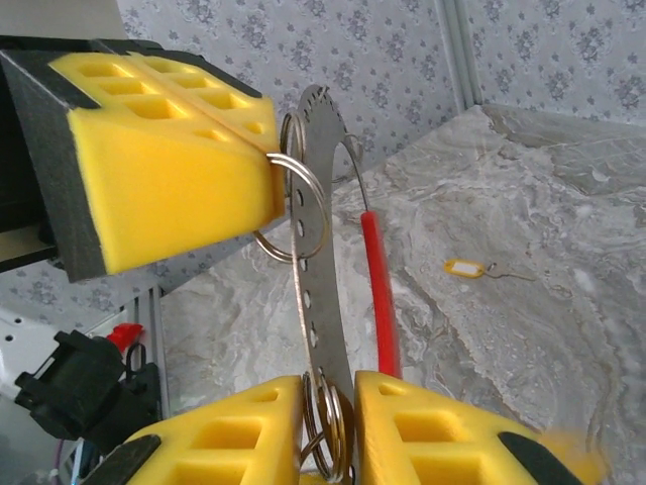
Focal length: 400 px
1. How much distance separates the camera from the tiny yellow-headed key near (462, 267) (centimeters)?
46.2 cm.
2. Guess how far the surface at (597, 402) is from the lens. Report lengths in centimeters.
30.2 cm.
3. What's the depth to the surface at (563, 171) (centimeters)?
52.3 cm.
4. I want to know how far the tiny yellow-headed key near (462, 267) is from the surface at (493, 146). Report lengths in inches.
11.1 in.
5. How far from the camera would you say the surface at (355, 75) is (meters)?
0.721 m.
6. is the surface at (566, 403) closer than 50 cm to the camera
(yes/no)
Yes.
